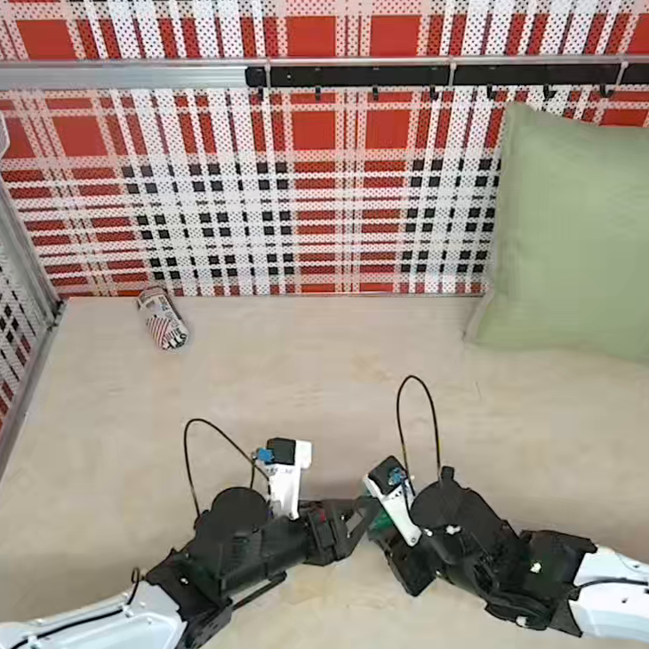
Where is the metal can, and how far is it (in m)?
(158, 309), 1.185 m
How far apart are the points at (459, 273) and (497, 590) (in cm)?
78.0
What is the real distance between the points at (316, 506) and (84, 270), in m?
0.751
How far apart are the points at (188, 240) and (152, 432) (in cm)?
36.1
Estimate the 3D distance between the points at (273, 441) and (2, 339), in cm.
64.8
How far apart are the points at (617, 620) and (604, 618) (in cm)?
1.1
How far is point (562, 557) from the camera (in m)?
0.578
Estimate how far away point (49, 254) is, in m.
1.191
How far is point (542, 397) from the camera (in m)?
1.098
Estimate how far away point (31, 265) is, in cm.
116.9
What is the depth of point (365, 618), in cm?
87.3
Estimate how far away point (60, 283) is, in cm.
123.7
